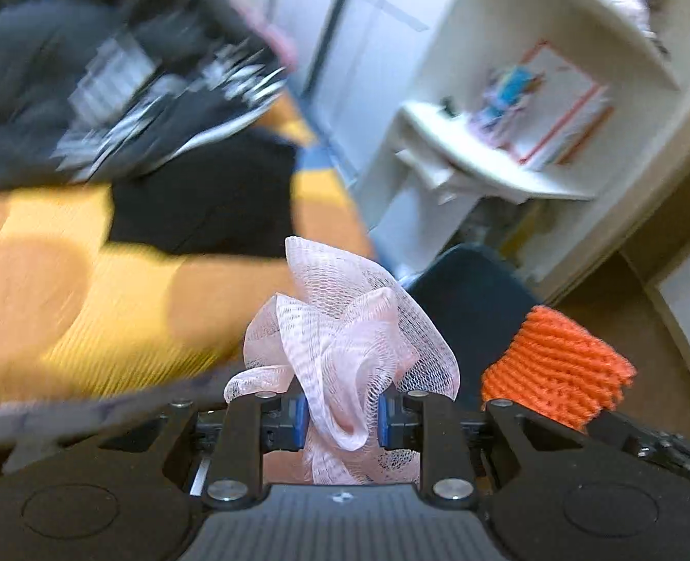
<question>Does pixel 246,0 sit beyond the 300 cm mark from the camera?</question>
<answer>no</answer>
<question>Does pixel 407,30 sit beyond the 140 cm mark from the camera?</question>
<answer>no</answer>
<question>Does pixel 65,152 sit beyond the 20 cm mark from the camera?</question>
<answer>yes</answer>
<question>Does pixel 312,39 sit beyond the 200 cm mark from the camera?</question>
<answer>no</answer>
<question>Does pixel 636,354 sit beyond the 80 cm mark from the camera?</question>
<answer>yes</answer>
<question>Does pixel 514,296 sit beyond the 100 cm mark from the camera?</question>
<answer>no</answer>
